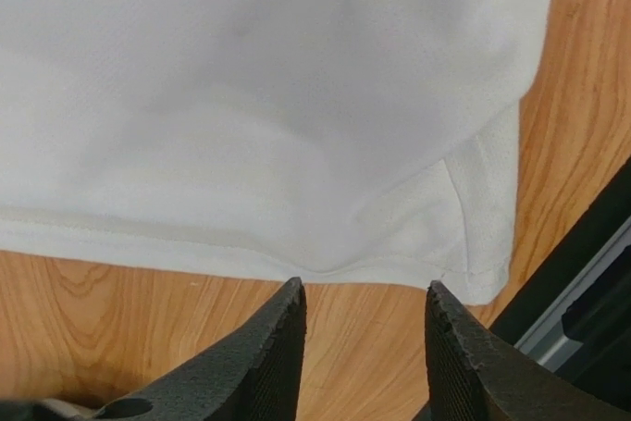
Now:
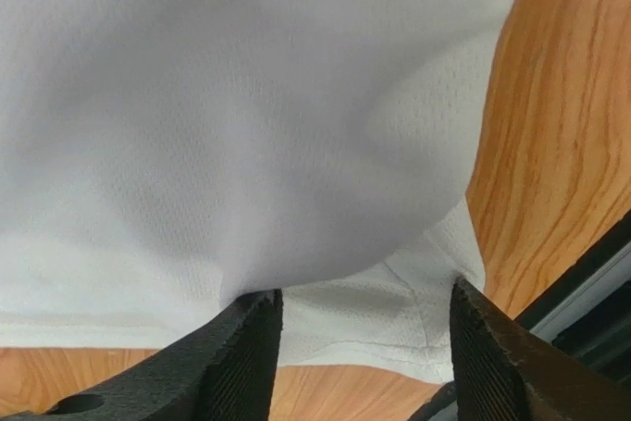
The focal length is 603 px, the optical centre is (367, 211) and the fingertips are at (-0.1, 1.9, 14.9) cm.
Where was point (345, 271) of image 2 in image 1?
[409, 191]
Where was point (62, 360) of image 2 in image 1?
[148, 289]
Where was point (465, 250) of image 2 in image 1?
[509, 180]
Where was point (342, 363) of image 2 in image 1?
[401, 283]
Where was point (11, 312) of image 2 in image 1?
[135, 220]
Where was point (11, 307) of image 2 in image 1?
[138, 214]
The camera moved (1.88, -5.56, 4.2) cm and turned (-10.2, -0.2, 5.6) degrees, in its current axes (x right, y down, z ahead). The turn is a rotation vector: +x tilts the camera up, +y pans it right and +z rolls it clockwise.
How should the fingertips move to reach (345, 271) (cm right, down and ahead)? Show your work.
Match in image 1: (409, 191)
Lens distortion: small
Without the rotation = (409, 191) rotated by (10.2, 0.2, -5.6) degrees = (405, 78)
Disparity in y = 78 − 271 = -193 px
Pixels from centre = 78 − 211 = -133 px
Depth = (focal length × move down − pixels from centre × move ahead) ÷ disparity = (603 × (-5.56) − (-133) × 4.2) ÷ (-193) = (-3352.68 − (-558.6)) ÷ (-193) = -2794.08 ÷ (-193) = 14.5 cm
Right of the camera = (x − centre x) × depth ÷ focal length = (345 − 367) × 14.5 ÷ 603 = -0.5 cm
Down from the camera = (y − centre y) × depth ÷ focal length = (271 − 211) × 14.5 ÷ 603 = 1.4 cm
Offset = (right, down, depth) − fingertips = (-0.5, 1.4, 14.5) − (-0.1, 1.9, 14.9) = (-0.4, -0.5, -0.4) cm
Between the fingers? yes
